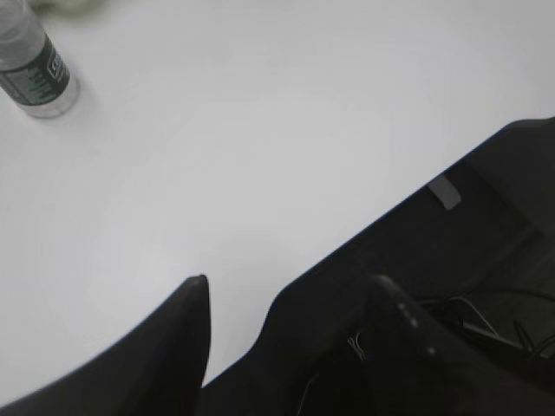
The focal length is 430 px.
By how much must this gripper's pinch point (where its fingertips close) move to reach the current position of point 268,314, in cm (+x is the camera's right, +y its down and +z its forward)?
(-1.0, 7.1, 24.1)

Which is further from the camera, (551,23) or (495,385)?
(551,23)

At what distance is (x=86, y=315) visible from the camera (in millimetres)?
354

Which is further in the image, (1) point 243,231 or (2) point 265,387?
(2) point 265,387

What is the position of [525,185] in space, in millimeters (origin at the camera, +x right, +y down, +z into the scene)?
(613, -19, 1067)

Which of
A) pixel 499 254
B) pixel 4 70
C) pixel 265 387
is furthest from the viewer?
pixel 499 254

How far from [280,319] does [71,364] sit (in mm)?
170

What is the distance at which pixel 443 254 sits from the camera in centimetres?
109.9

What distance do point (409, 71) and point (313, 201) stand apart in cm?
19.1

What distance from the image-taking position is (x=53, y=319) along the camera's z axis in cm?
35.2

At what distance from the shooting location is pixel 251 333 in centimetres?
35.5

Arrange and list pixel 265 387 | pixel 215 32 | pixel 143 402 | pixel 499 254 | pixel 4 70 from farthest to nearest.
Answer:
pixel 499 254
pixel 265 387
pixel 215 32
pixel 4 70
pixel 143 402

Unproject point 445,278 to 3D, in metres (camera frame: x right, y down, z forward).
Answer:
(0.420, 0.214, 1.075)

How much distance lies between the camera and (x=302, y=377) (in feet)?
3.165

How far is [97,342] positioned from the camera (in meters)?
0.346

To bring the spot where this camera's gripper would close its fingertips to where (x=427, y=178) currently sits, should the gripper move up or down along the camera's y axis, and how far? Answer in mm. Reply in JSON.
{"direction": "up", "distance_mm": 46}

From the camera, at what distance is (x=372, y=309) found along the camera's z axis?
4.34 inches

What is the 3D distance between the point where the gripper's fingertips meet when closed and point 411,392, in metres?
0.044

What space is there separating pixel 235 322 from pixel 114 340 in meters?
0.098

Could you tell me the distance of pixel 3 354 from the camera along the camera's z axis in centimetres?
33.9

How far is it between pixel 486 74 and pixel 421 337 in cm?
46.6

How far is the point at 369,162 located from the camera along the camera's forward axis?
42.4 centimetres

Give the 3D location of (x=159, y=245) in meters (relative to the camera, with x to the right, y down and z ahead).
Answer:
(-0.105, 0.047, 0.380)

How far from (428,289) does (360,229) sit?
0.759m

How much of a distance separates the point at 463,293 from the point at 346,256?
29.8cm

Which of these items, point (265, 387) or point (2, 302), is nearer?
point (2, 302)

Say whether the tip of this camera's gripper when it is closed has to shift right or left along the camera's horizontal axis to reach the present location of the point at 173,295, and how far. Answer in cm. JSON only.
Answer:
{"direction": "left", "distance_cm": 2.7}
